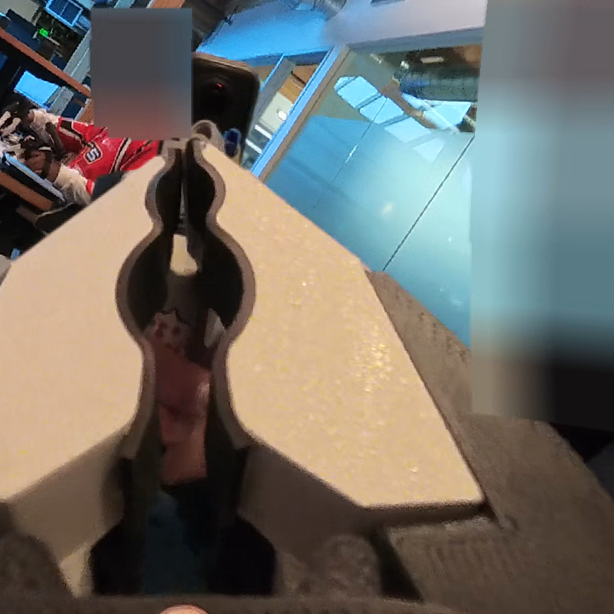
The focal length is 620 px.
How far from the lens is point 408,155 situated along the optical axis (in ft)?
10.854

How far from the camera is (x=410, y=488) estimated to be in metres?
0.072

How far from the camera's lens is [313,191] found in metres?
3.935

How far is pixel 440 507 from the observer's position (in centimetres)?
7.1

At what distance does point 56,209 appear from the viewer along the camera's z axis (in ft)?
5.342

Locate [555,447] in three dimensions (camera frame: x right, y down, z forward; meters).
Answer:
(0.026, 0.015, 0.079)

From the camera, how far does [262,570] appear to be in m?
0.320

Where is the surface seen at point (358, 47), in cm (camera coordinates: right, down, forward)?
(33.7, -187.3, 432.0)

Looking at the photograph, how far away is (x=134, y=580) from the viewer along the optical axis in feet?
0.983

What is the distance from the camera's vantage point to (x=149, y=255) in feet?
0.321

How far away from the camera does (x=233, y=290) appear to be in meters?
0.098
